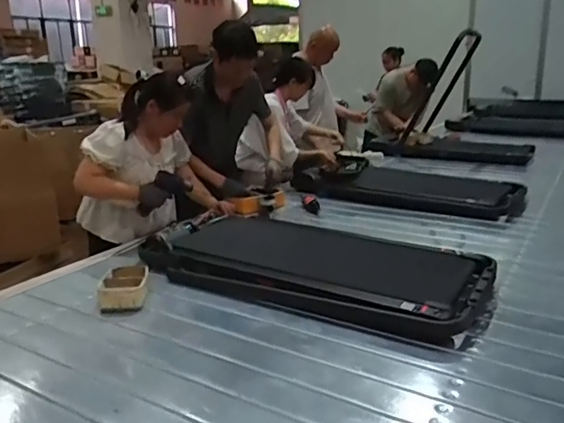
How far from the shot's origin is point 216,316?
1584mm

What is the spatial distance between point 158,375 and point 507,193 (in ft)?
6.879

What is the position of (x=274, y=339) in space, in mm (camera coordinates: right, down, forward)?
(-20, 343, 1393)

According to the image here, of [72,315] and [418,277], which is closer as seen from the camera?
[72,315]

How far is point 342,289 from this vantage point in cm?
150.3

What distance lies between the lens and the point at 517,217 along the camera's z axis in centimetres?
256.2

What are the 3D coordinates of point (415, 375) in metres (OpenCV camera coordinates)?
(0.304, 0.374, 1.190)

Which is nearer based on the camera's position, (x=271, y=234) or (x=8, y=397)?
(x=8, y=397)

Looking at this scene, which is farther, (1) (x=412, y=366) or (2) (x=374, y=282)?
(2) (x=374, y=282)

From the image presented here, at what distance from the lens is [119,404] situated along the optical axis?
1154 mm

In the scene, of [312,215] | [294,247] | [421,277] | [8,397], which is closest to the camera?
[8,397]

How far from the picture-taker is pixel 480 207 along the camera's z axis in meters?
2.566

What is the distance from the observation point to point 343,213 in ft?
9.479

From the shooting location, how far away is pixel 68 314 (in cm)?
154.9

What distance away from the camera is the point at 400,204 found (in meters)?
2.759

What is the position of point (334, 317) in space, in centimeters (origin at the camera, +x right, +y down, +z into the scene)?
(14.9, 30.1, 148.2)

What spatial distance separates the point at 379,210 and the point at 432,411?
5.873ft

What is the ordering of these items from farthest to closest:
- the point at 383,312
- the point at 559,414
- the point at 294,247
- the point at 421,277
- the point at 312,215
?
the point at 312,215
the point at 294,247
the point at 421,277
the point at 383,312
the point at 559,414

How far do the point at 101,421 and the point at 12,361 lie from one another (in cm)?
41.2

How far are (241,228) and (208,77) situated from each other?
0.759m

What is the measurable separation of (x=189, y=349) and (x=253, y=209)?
1.281 m

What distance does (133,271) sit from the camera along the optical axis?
168.6 centimetres

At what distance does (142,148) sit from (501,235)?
5.443 feet
